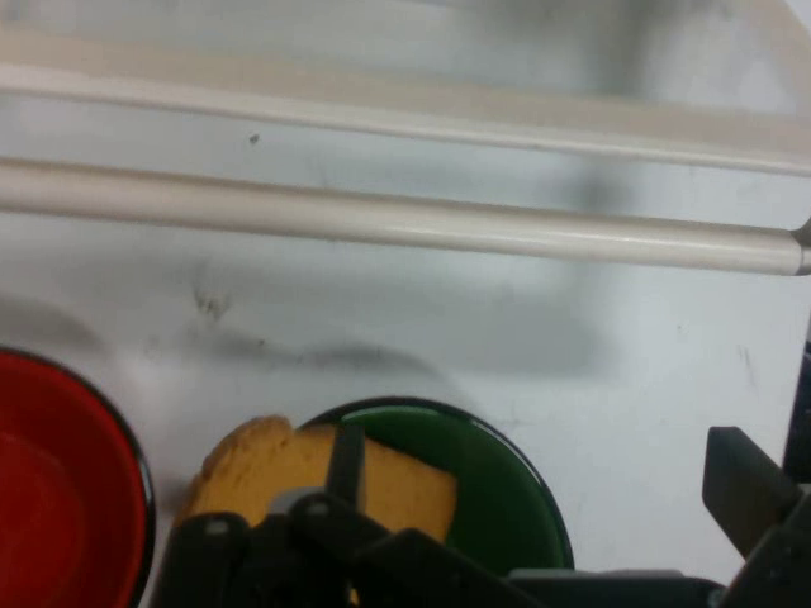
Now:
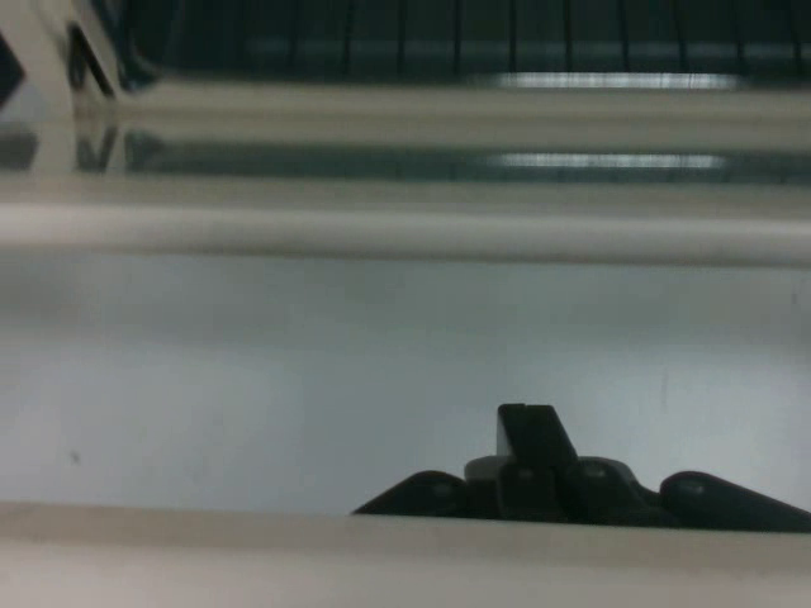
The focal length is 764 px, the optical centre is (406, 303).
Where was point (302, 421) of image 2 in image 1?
[207, 37]
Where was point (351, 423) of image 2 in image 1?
[243, 42]
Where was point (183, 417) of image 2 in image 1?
[117, 27]
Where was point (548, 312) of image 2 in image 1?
out of view
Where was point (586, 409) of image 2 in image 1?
[405, 45]
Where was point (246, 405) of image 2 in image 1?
[165, 23]
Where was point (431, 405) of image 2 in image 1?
[300, 35]
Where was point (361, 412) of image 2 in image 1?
[250, 35]
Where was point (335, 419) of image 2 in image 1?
[231, 38]
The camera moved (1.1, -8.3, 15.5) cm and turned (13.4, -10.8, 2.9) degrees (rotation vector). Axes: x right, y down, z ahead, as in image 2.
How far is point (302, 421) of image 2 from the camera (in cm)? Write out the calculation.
In image 1: (207, 37)
Lens distortion: small
Without the rotation = (207, 37) rotated by (-13.4, 10.8, -2.9) degrees = (354, 237)
Disparity in y = 237 - 421 = -184 px
Pixels from centre = 237 - 303 = -66 px
Depth = (focal length × move down - pixels from centre × move ahead) / disparity = (764 × (-8.3) - (-66) × 15.5) / (-184) = (-6341.2 - (-1023)) / (-184) = -5318.2 / (-184) = 28.9 cm
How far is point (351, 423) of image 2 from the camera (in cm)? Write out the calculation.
In image 1: (243, 42)
Lens distortion: small
Without the rotation = (243, 42) rotated by (-13.4, 10.8, -2.9) degrees = (387, 238)
Disparity in y = 238 - 423 = -185 px
Pixels from centre = 238 - 303 = -65 px
Depth = (focal length × move down - pixels from centre × move ahead) / disparity = (764 × (-8.3) - (-65) × 15.5) / (-185) = (-6341.2 - (-1007.5)) / (-185) = -5333.7 / (-185) = 28.8 cm
